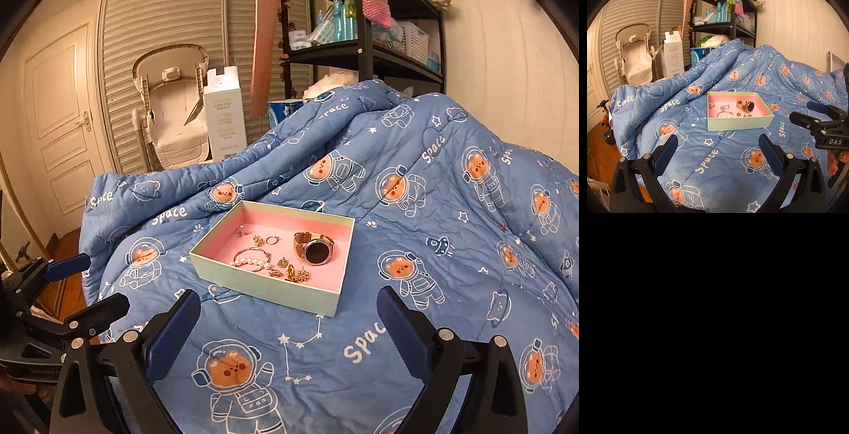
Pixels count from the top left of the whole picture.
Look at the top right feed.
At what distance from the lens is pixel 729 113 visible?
0.35 meters

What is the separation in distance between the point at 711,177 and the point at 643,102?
0.26 m

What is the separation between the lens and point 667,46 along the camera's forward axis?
0.45 meters

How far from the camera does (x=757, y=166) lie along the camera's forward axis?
0.609 feet

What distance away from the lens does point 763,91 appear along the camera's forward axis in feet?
1.54

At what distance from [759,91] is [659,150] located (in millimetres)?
489

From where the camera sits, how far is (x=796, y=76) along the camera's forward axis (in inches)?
18.24

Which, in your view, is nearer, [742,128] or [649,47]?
[742,128]

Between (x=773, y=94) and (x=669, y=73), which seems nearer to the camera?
(x=773, y=94)

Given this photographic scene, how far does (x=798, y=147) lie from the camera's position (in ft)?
0.70

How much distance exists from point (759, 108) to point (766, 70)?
0.24 m

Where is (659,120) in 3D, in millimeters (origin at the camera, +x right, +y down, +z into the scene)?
(-165, 41, 248)

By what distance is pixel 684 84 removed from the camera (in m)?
0.37

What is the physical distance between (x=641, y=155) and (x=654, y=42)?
145.8 cm

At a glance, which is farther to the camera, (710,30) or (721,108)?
(710,30)

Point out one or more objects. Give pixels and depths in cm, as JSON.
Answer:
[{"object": "box", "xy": [739, 125], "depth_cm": 27.2}, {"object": "blanket", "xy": [711, 157], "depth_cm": 20.5}]

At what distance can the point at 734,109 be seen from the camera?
36.5 cm

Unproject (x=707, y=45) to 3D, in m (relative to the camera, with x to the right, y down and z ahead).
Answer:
(-0.086, -0.498, 0.726)
